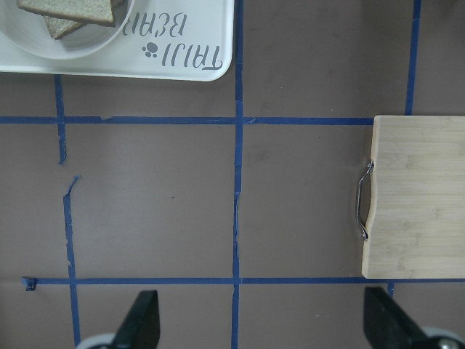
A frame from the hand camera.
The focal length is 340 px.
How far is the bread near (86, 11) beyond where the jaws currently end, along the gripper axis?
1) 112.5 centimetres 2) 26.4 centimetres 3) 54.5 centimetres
2
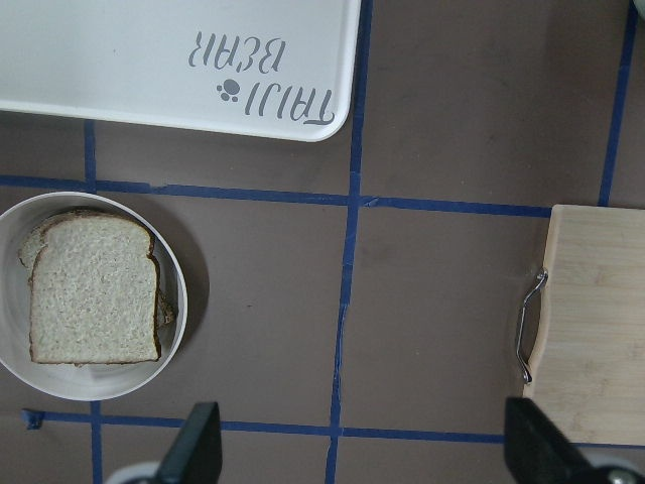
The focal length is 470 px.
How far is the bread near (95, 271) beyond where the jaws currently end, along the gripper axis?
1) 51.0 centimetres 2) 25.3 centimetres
2
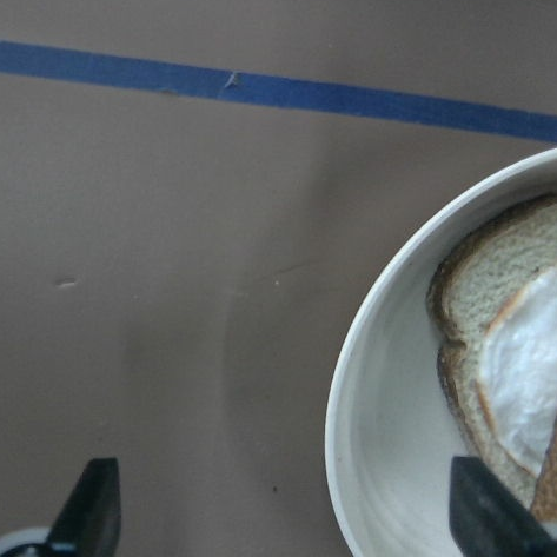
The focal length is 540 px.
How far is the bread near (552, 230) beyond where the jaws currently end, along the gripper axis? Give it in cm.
0.7 centimetres
